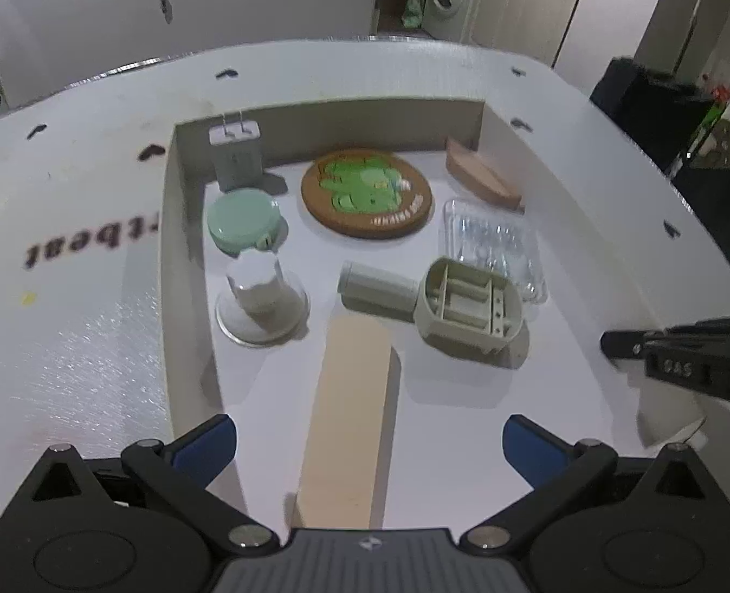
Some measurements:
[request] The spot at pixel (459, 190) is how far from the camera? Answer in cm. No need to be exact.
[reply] 32
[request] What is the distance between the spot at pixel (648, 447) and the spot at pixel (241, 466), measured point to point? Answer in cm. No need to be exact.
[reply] 25
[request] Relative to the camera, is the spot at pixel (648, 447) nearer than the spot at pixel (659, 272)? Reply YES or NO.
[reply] YES
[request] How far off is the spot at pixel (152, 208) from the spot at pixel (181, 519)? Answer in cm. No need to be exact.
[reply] 28
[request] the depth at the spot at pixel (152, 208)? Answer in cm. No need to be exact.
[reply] 28
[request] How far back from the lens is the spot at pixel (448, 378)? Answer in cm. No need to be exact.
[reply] 22
